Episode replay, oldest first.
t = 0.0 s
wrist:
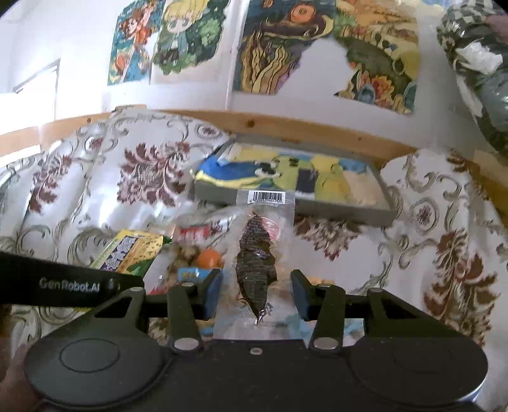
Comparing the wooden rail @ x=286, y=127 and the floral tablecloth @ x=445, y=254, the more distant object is the wooden rail.
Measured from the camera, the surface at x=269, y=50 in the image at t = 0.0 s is 56 cm away.
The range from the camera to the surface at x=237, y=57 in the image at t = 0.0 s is 59 cm.
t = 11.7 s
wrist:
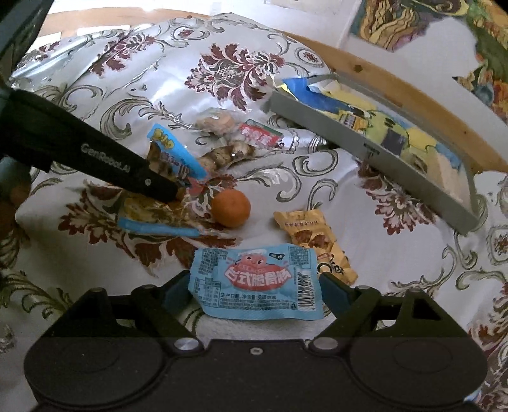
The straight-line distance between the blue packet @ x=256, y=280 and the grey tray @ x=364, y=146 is 24 cm.
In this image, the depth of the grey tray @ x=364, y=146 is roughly 28 cm.
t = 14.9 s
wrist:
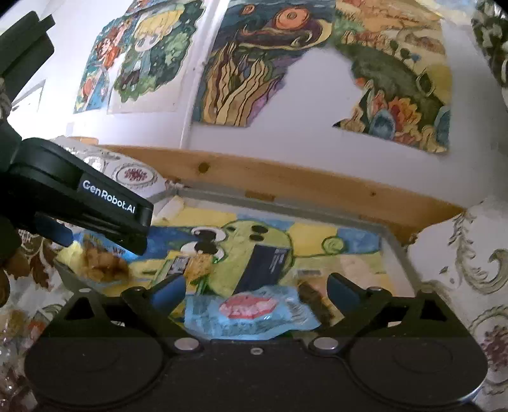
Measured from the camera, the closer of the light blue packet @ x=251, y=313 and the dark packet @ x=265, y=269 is the light blue packet.
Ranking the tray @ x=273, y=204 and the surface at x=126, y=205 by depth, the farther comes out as the tray @ x=273, y=204.
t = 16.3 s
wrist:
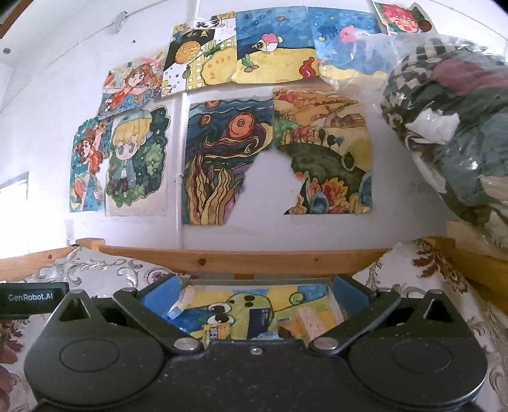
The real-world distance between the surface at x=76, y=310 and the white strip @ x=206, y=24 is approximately 95 cm.
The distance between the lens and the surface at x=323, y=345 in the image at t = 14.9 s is 5 cm.
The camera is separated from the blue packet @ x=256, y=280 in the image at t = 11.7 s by 14 cm.
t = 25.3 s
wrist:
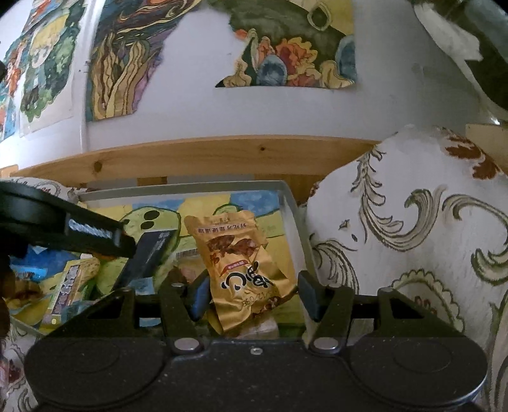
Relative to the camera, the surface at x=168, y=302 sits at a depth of 8 cm.
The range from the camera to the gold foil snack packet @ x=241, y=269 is 14 cm.
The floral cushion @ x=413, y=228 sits 15 cm from the camera.
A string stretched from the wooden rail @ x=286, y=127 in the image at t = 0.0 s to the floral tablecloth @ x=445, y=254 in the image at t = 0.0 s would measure 48 cm.
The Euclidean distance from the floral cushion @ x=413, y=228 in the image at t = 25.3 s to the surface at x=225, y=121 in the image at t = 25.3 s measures 33 cm.
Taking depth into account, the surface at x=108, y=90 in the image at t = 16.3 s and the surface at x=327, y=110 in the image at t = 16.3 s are 83 cm apart.
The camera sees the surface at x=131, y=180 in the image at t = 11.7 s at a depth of 12 cm.
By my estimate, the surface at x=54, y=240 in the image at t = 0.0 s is 27 cm from the camera.
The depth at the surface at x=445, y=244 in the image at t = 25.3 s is 12 cm.
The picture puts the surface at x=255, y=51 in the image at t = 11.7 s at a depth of 39 cm.
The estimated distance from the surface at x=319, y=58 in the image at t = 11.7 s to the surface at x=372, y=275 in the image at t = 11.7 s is 48 cm.
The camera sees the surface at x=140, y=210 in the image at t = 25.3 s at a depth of 32 cm.
